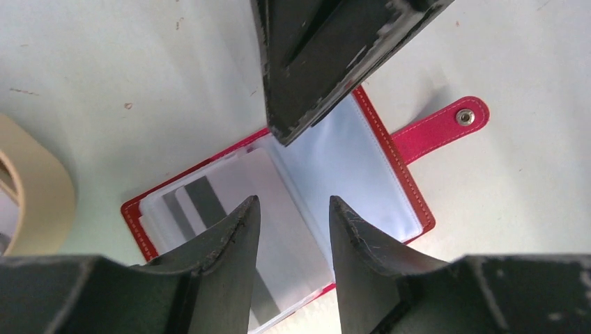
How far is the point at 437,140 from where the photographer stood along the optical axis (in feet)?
0.599

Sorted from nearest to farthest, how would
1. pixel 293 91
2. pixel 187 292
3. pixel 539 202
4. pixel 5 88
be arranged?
pixel 187 292 → pixel 293 91 → pixel 5 88 → pixel 539 202

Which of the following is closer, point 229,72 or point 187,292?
point 187,292

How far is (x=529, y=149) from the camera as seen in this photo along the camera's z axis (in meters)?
0.197

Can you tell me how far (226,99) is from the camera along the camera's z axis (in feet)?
0.594

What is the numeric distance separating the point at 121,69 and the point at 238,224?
0.135 meters

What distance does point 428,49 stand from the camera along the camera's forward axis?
194 mm

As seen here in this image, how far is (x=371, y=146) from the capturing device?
17.3 centimetres

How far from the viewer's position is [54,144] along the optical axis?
171 millimetres

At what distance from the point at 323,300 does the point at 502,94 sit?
178 millimetres

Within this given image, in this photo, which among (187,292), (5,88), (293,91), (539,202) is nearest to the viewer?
(187,292)

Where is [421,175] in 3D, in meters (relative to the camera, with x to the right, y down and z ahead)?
(0.079, 0.005, 0.190)

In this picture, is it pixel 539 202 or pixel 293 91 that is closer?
pixel 293 91

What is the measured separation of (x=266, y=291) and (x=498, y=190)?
16.0cm

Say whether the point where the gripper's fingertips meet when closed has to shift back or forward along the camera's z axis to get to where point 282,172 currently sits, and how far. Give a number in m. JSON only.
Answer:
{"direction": "forward", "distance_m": 0.022}

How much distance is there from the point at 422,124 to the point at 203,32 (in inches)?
5.74

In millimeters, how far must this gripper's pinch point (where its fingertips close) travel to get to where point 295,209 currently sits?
20

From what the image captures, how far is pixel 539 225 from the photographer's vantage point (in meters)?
0.195

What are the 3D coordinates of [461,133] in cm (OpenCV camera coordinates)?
(9.7, -2.0, 17.6)

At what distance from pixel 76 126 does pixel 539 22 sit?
0.999 ft

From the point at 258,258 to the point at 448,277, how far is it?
135mm

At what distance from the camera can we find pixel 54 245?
15.3 cm

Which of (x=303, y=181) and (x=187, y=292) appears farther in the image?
(x=303, y=181)

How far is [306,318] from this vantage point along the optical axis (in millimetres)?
179

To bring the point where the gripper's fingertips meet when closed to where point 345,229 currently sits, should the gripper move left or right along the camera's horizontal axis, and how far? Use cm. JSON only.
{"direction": "right", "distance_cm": 1.8}

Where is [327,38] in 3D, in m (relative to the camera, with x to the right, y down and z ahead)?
(0.011, -0.045, 0.103)

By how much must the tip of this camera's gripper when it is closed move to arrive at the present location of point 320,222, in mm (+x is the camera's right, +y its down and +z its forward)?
(15, 13, 21)
